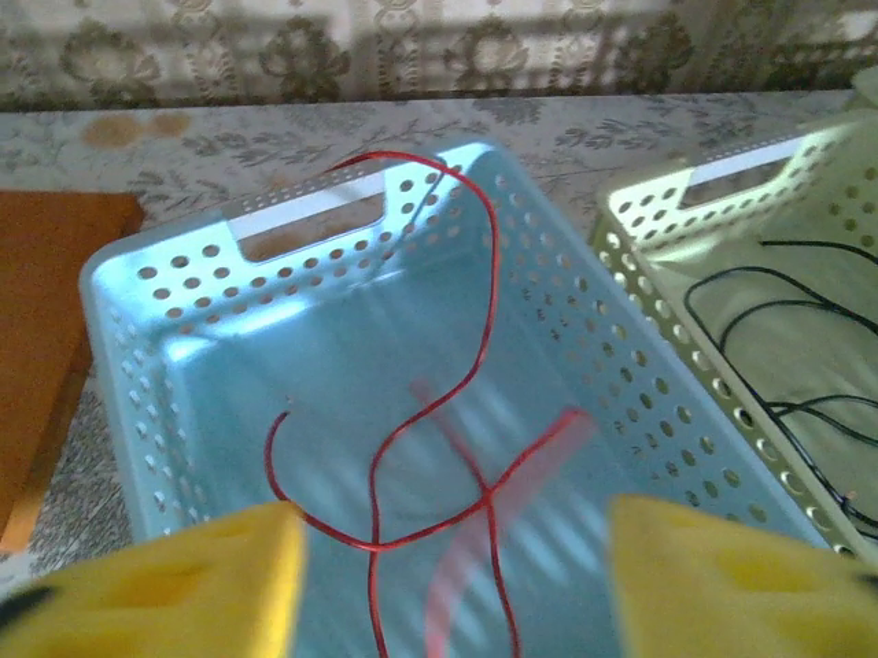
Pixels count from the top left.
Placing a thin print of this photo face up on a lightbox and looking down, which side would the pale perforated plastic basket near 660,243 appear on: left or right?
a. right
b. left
a
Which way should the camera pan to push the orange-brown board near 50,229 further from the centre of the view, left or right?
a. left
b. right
b
